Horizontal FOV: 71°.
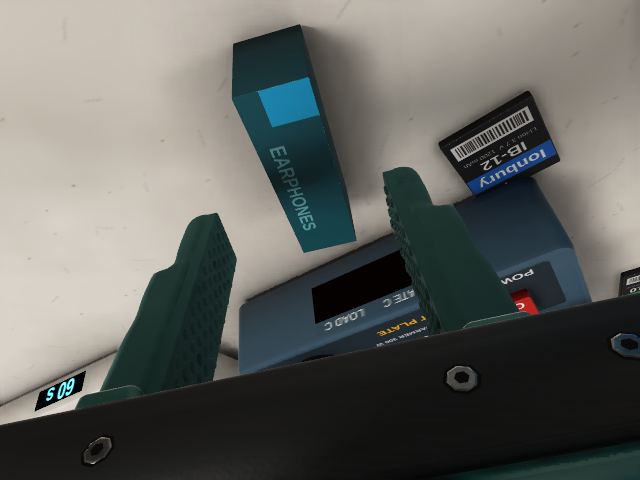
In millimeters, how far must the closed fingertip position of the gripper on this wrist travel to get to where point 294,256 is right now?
125

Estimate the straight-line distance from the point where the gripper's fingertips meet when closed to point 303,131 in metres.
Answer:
0.031

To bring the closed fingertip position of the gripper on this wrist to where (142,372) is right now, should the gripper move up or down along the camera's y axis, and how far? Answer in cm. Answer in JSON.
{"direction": "down", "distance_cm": 3.5}

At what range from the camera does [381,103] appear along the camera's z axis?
0.195m

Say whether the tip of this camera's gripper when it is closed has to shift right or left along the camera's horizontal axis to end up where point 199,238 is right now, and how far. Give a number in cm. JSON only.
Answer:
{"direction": "left", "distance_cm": 3.2}

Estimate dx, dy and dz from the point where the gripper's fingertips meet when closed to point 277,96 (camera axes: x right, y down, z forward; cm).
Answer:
(-0.9, -3.9, -0.5)

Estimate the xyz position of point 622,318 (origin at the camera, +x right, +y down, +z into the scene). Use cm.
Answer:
(4.0, 1.0, 6.0)

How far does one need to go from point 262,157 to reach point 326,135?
0.98 inches

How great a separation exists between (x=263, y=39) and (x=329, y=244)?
93 mm

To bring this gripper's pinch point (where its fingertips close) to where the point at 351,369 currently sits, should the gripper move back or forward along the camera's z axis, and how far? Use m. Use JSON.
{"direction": "back", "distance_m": 0.089}

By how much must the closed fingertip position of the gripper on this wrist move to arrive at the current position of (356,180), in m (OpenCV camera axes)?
(0.023, -0.023, 0.077)

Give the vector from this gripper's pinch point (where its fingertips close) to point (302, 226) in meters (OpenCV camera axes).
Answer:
(-0.003, 0.002, 0.048)

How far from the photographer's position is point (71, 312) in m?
0.298

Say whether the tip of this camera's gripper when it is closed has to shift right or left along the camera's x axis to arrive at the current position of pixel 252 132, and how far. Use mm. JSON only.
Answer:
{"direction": "left", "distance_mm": 19}

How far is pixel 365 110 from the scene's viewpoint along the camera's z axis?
19.7 centimetres

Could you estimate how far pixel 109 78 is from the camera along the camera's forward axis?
173 mm

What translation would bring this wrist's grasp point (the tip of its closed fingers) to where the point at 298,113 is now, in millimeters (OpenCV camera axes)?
(-3, -35, 1)

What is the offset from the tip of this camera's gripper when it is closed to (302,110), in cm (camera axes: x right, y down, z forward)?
(-0.1, -3.6, 0.0)

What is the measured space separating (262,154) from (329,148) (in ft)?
0.081

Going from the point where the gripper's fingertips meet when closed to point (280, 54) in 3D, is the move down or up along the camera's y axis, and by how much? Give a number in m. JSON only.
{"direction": "up", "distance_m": 0.056}
